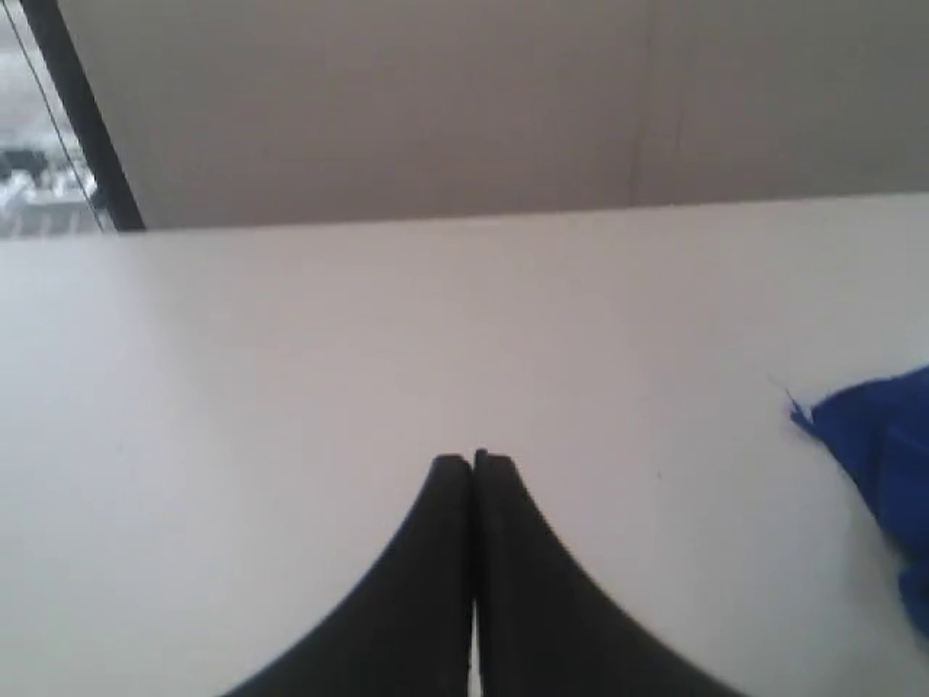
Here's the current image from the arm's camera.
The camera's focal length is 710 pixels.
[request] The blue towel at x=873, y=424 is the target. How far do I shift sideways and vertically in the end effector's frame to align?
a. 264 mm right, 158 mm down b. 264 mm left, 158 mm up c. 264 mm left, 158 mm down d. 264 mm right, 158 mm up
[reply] a
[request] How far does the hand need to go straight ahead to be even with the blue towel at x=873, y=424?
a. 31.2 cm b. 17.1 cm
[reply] a
